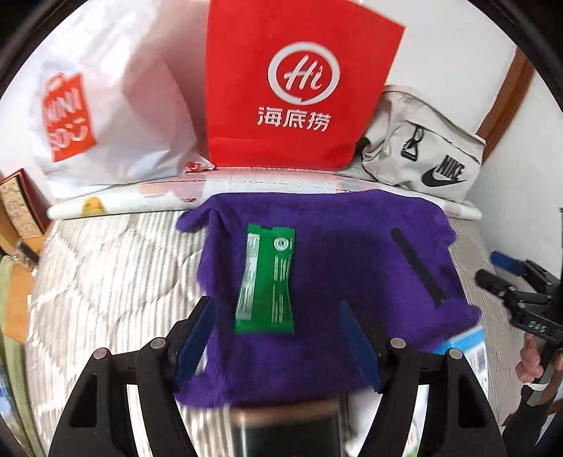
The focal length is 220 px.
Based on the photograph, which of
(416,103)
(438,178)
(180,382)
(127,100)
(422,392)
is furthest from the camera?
(438,178)

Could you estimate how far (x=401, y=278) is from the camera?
0.830 ft

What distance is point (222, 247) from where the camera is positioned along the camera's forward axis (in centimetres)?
21.4

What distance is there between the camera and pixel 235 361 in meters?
0.155

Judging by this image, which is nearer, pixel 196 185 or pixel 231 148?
pixel 196 185

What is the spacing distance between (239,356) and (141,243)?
0.172 metres

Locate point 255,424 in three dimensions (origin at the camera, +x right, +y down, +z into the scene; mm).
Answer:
(-15, 119, 105)

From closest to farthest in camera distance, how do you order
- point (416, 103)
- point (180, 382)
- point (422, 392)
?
point (180, 382) → point (422, 392) → point (416, 103)

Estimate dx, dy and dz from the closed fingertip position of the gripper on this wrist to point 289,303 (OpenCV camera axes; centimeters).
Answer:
(1.2, 2.3, 7.5)

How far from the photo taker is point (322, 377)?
0.535ft

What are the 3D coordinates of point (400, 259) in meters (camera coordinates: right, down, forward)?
(0.174, 0.021, 0.270)

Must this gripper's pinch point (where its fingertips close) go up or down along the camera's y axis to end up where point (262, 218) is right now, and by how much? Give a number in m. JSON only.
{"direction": "up", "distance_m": 0.065}

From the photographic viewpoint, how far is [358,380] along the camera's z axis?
15.6cm

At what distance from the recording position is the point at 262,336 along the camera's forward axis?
0.607ft

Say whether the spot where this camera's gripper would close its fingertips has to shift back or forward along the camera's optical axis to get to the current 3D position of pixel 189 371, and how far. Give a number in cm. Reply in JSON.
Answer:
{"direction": "back", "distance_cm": 6.0}

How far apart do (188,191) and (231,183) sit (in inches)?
2.00

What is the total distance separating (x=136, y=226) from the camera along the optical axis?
0.759ft

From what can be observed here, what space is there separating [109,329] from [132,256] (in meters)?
0.089

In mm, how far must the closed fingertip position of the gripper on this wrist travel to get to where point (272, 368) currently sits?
84

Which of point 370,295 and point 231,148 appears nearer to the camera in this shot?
point 370,295

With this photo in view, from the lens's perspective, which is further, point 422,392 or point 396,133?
point 396,133

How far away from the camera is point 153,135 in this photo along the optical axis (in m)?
0.191

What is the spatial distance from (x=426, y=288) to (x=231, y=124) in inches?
13.71

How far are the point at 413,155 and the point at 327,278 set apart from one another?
10.17 inches

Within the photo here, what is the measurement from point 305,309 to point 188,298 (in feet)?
0.393

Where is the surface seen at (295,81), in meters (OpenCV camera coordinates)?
(0.020, -0.190, 0.198)

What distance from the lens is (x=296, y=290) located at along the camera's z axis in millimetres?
220
